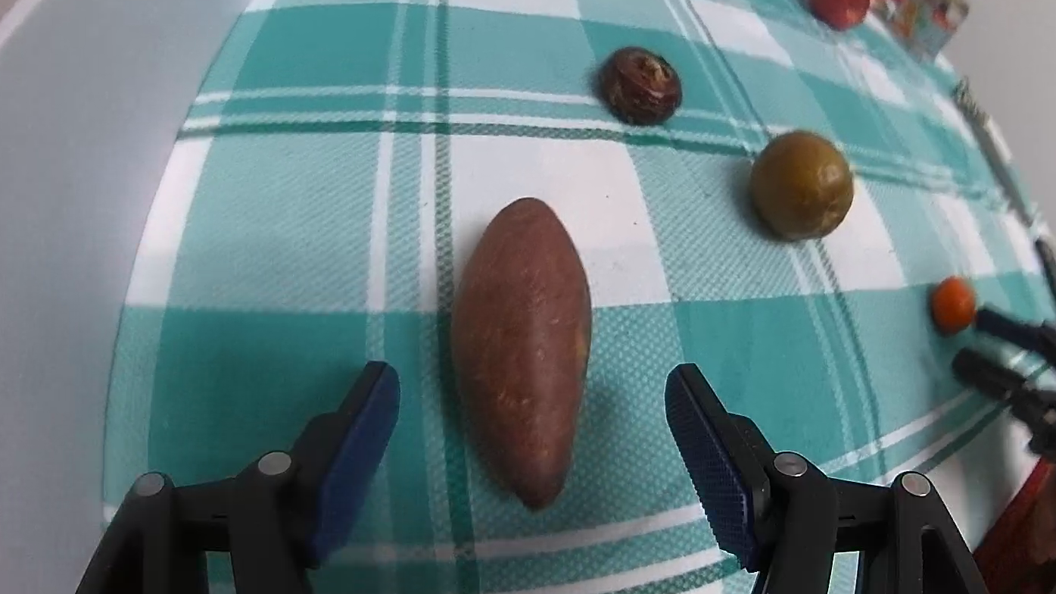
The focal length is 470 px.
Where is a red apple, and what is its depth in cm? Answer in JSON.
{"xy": [839, 1], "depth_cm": 33.5}
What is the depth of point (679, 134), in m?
0.213
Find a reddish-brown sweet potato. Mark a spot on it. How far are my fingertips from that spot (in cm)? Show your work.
Where the fingertips would meet: pixel (528, 369), depth ≈ 13.1 cm
Reddish-brown sweet potato: pixel (520, 315), depth ≈ 11.5 cm
Ahead = object depth - fingertip depth = 11.5 - 13.1 = -1.6 cm
Right of the fingertips ≈ -0.2 cm
Down from the fingertips ≈ -1.8 cm
Total distance = √(ahead² + right² + down²) = √((-1.6)² + (-0.2)² + (-1.8)²) = 2.4 cm
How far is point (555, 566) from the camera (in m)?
0.112
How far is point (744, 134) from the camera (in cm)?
22.6
